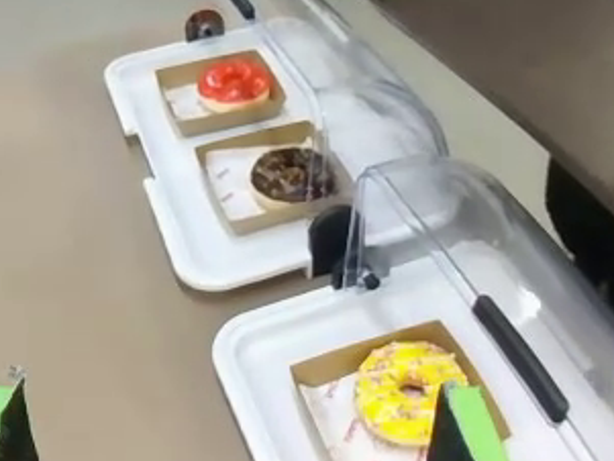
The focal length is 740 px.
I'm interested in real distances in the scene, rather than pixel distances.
Measured point to point, the spot at (384,251) and the spot at (331,192) are 5.0 in apart.
Depth-wise, the spot at (335,196) exceeds the spot at (360,225) by 6.3 in.
Depth comparison of the spot at (384,251) and the spot at (331,192): the farther is the spot at (331,192).
When the spot at (408,127) and the spot at (413,70) are compared by distance to the camera, the closer is the spot at (408,127).
A straight line from the spot at (413,70) to the spot at (335,196) would be 75.3 in long.
